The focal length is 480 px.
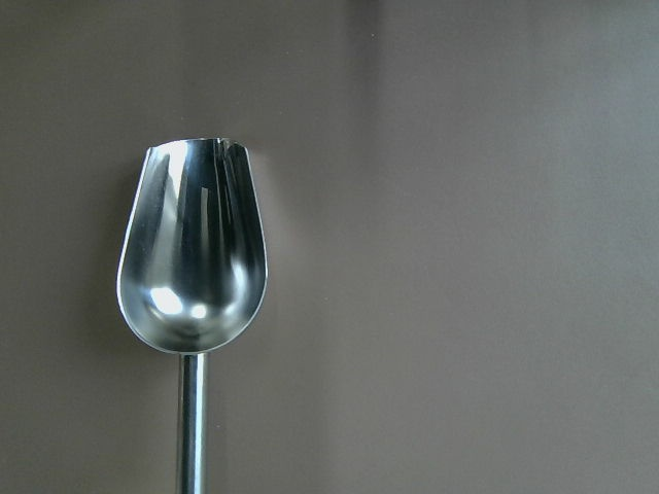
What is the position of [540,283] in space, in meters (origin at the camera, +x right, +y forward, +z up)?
(0.141, 0.320, -0.026)

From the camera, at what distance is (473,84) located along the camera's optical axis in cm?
32.2

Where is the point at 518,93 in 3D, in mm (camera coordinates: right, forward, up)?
(126, 320, 102)

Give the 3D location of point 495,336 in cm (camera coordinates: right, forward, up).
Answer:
(11.2, 32.3, -6.2)

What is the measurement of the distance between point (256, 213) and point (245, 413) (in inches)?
5.63

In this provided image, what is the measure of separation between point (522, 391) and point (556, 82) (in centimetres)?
20.9

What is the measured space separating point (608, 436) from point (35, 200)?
43.6cm

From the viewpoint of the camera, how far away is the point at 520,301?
0.322 metres

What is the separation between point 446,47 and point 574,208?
0.138m

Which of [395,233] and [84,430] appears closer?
[395,233]

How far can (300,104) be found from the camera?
0.332 metres

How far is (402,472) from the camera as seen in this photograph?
1.081 feet

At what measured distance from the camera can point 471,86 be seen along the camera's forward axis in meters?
0.322

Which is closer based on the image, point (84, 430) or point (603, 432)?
point (603, 432)

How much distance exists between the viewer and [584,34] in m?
0.316

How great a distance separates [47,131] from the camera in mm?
348

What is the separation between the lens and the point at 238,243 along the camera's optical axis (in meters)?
0.315

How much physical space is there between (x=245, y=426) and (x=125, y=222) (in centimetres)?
17.0

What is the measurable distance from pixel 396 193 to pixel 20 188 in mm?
276

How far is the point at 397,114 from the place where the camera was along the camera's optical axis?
1.071ft
